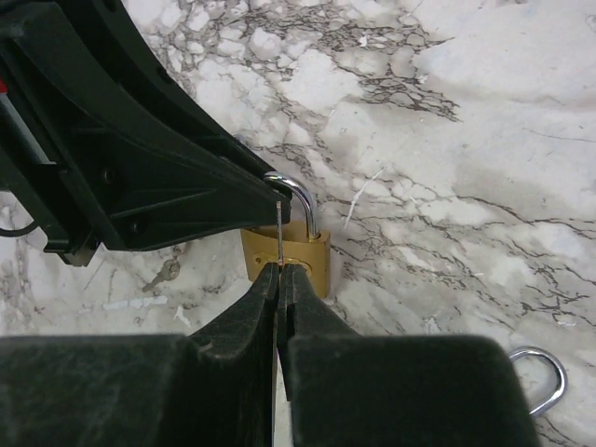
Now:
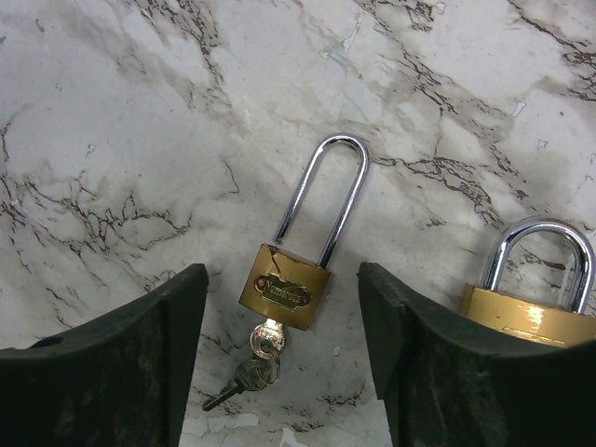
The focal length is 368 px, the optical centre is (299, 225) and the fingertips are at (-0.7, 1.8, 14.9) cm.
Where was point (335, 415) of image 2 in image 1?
[206, 299]
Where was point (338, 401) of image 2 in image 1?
[209, 290]
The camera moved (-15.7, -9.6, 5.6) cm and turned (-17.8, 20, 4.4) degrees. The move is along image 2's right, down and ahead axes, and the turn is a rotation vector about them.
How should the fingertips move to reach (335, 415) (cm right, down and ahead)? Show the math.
In image 1: (206, 299)
Lens distortion: small
Corrected for the turn = (206, 299) rotated by (17.8, -20, -4.4) degrees = (54, 199)
Disparity in x = 54 - 335 = -281 px
Pixels from centre = 54 - 299 = -245 px
Depth = (focal length * move right - pixels from centre * move ahead) / disparity = (368 * (-15.7) - (-245) * 5.6) / (-281) = (-5777.6 - (-1372)) / (-281) = -4405.6 / (-281) = 15.7 cm
Right of the camera = (x - centre x) * depth / focal length = (335 - 299) * 15.7 / 368 = 1.5 cm
Down from the camera = (y - centre y) * depth / focal length = (415 - 225) * 15.7 / 368 = 8.1 cm
Offset = (right, down, depth) - fingertips = (1.5, 8.1, 15.7) - (-0.7, 1.8, 14.9) = (2.2, 6.3, 0.8) cm
Is that point where the fingertips would close? no
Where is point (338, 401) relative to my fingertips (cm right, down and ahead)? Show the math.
In image 1: (209, 290)
Lens distortion: small
Corrected for the turn = (209, 290) rotated by (17.8, -20, -4.4) degrees = (56, 188)
Disparity in x = 56 - 338 = -282 px
Pixels from centre = 56 - 299 = -243 px
Depth = (focal length * move right - pixels from centre * move ahead) / disparity = (368 * (-15.7) - (-243) * 5.6) / (-282) = (-5777.6 - (-1360.8)) / (-282) = -4416.8 / (-282) = 15.7 cm
Right of the camera = (x - centre x) * depth / focal length = (338 - 299) * 15.7 / 368 = 1.7 cm
Down from the camera = (y - centre y) * depth / focal length = (401 - 225) * 15.7 / 368 = 7.5 cm
Offset = (right, down, depth) - fingertips = (1.7, 7.5, 15.7) - (-0.7, 1.8, 14.9) = (2.4, 5.7, 0.8) cm
Is that point where the fingertips would close? no
